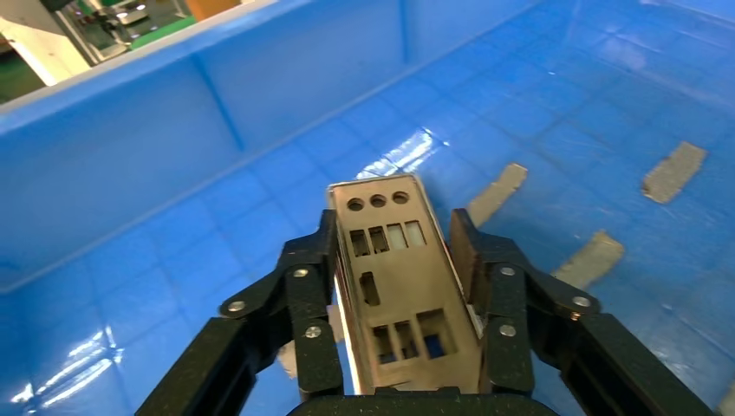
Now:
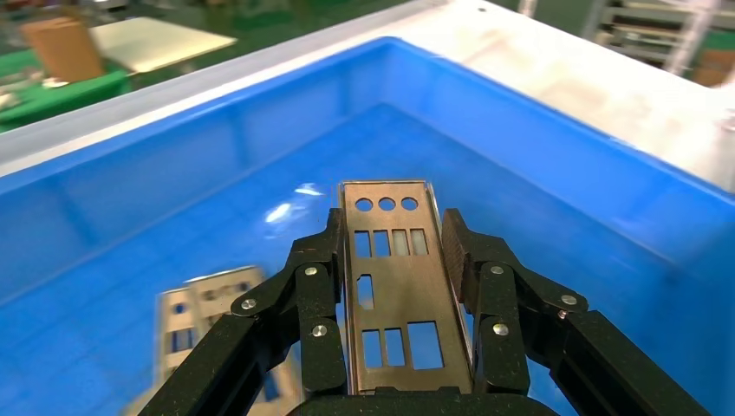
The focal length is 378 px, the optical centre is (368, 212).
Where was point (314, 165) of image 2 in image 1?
[494, 59]
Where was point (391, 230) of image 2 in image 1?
moved
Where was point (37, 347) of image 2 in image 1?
[189, 262]
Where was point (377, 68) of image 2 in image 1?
out of view
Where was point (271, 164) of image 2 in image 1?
[437, 61]
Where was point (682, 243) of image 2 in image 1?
out of view
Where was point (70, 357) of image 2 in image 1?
[221, 276]
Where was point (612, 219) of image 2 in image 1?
out of view
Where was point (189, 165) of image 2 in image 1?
[344, 52]
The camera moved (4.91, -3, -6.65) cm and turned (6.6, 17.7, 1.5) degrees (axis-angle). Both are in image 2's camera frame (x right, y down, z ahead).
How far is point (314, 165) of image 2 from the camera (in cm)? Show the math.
Same point in image 1: (494, 59)
Lens distortion: small
Corrected for the turn = (494, 59) rotated by (-6.6, -17.7, -1.5) degrees = (367, 112)
Disparity in x = 367 - 314 = 53 px
Pixels from centre = 367 - 368 = -1 px
Depth = (focal length × move right - pixels from centre × move ahead) / disparity = (378 × 4.91 - (-1) × (-6.65)) / 53 = (1855.98 - 6.65) / 53 = 1849.33 / 53 = 34.9 cm
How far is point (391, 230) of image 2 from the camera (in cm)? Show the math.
Same point in image 1: it moved, so can't triangulate
Depth ≈ 17.1 cm
